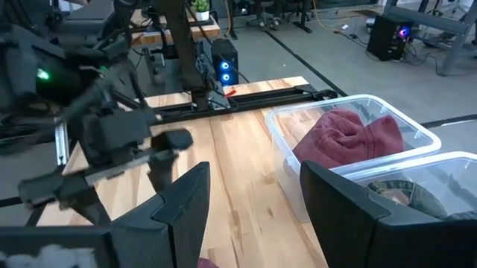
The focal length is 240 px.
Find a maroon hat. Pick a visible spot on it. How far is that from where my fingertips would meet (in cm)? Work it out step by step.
Where the fingertips would meet: pixel (261, 173), depth ≈ 10.9 cm
Maroon hat: pixel (340, 142), depth ≈ 39.8 cm
Ahead = object depth − fingertip depth = 39.8 − 10.9 = 28.9 cm
Right of the fingertips ≈ 15.8 cm
Down from the fingertips ≈ -0.2 cm
Distance = √(ahead² + right² + down²) = √(28.9² + 15.8² + (-0.2)²) = 32.9 cm
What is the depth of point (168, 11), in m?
0.510
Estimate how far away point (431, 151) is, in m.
0.366
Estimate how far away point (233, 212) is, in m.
0.473
